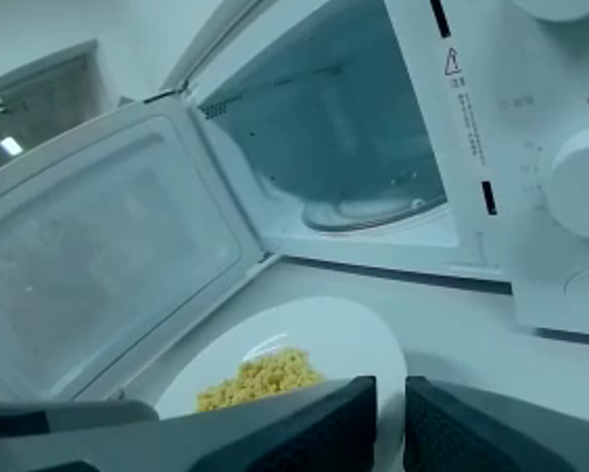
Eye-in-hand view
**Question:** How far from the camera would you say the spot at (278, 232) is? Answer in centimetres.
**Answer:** Maybe 40.0 cm.

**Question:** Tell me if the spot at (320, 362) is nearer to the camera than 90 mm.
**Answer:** no

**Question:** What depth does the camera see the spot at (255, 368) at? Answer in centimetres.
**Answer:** 16.9 cm or so.

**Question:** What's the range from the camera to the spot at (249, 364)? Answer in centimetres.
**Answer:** About 17.2 cm.

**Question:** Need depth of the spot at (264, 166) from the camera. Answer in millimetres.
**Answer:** Maybe 449 mm.

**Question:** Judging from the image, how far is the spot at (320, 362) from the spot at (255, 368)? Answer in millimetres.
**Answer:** It's about 38 mm.

